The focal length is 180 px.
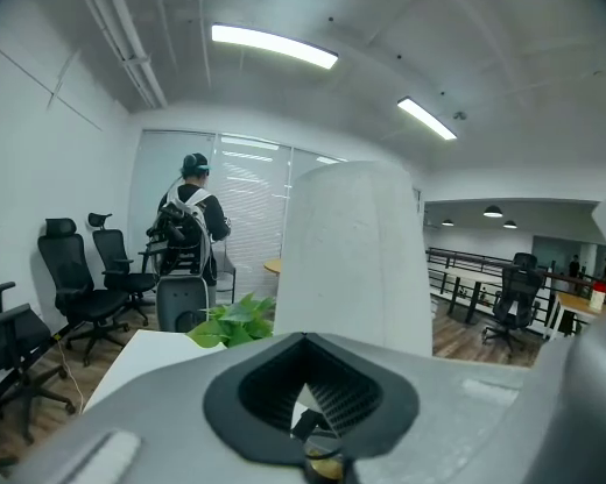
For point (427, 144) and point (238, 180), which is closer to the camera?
point (238, 180)

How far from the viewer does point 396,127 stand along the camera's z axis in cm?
273.7

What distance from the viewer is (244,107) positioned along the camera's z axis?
203.9 centimetres

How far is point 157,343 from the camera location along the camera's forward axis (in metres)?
0.402

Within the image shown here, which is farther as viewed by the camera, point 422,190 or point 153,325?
point 422,190

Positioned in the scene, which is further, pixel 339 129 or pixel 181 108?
pixel 339 129

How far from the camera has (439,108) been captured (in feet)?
6.834

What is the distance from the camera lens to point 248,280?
2.306m

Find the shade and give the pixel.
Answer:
[351, 254]

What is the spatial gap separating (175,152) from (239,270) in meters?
1.777

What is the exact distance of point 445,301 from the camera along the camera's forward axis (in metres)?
2.710

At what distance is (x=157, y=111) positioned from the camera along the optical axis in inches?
64.59

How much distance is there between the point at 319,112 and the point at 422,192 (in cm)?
262.4

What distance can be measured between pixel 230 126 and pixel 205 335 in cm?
257.3

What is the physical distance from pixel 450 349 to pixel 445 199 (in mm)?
2729

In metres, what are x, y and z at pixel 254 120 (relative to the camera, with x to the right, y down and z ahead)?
(-0.663, -1.694, 2.117)

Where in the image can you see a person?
(192, 219)

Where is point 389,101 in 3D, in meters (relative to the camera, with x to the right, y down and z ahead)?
(1.389, -2.255, 2.226)

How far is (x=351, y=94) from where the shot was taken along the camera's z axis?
2.249 meters
